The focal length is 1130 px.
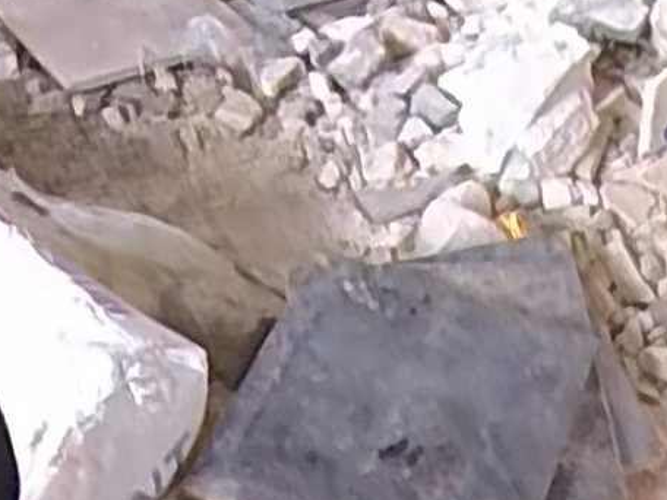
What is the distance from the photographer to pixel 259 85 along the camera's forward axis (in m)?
1.334

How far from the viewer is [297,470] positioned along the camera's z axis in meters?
0.836

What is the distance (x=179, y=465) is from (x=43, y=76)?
626 millimetres

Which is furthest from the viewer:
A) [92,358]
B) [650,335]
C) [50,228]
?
[50,228]

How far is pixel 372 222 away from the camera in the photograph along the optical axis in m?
1.121

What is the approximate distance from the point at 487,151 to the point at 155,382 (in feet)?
1.449

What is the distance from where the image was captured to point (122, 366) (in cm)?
81.3

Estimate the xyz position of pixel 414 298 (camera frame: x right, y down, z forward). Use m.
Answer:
(0.066, 0.040, 0.924)

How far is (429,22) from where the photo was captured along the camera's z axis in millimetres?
1405

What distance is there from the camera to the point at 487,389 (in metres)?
0.862

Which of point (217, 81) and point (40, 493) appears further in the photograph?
point (217, 81)

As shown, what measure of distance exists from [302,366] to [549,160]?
358mm

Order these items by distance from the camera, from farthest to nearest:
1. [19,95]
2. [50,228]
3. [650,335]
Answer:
[19,95] > [50,228] > [650,335]

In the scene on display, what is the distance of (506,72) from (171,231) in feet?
1.197

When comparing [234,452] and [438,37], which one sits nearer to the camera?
[234,452]

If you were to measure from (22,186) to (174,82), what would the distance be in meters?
0.235

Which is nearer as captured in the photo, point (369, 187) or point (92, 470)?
point (92, 470)

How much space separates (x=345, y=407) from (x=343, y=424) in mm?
16

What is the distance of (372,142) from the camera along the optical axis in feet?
3.980

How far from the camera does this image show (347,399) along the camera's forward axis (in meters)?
0.879

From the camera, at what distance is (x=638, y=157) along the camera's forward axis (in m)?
1.135

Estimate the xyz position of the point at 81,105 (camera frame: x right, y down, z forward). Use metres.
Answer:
(-0.268, -0.153, 1.277)

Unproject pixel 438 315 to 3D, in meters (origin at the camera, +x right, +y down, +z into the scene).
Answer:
(0.085, 0.053, 0.917)
